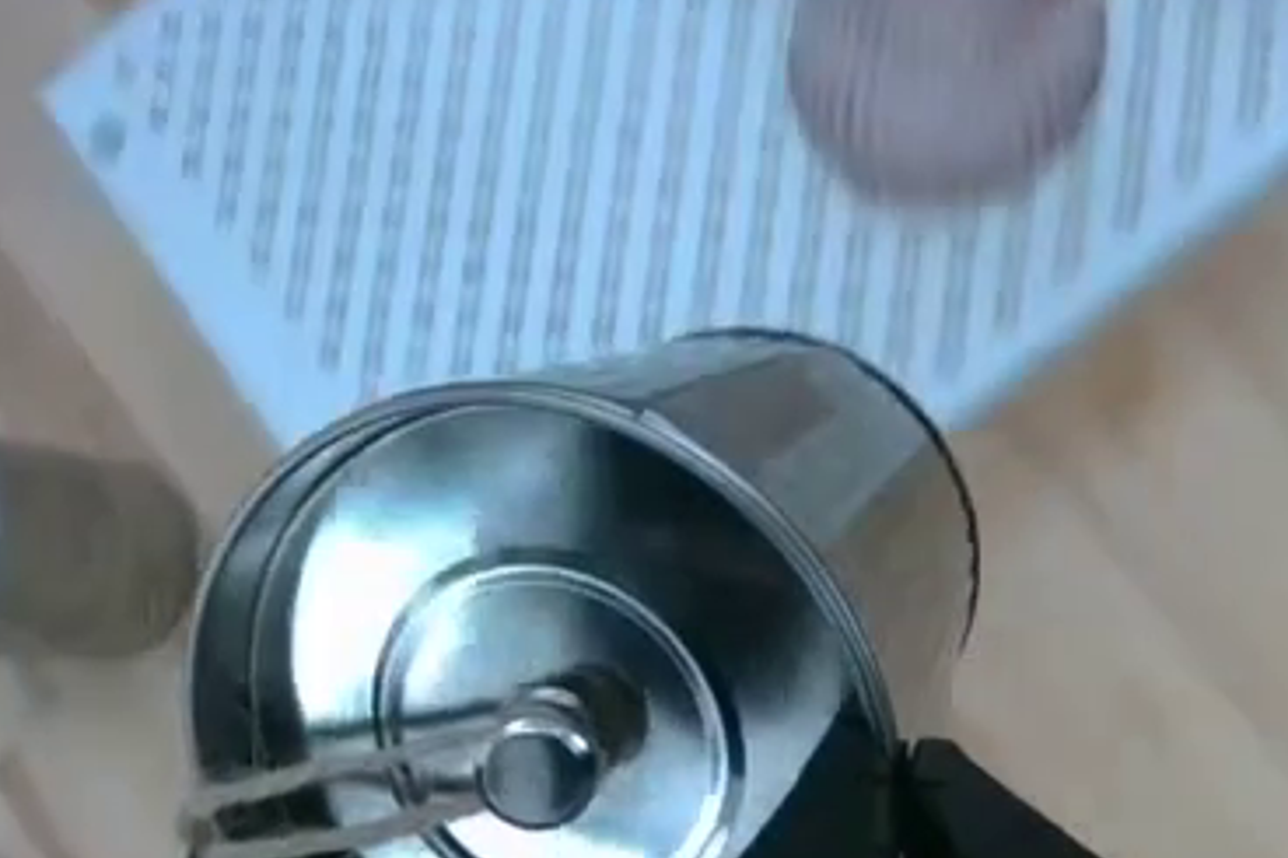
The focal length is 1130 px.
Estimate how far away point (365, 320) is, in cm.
27.4
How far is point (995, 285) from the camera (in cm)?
24.7
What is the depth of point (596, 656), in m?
0.12
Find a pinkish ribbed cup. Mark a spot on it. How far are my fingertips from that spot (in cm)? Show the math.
Where the fingertips would meet: at (897, 778), depth ≈ 10.9 cm
Pinkish ribbed cup: at (943, 40), depth ≈ 25.1 cm
Forward = object depth − fingertip depth = 25.1 − 10.9 = 14.2 cm
Right of the fingertips ≈ 2.4 cm
Down from the fingertips ≈ -14.0 cm
Distance = √(forward² + right² + down²) = √(14.2² + 2.4² + (-14.0)²) = 20.1 cm
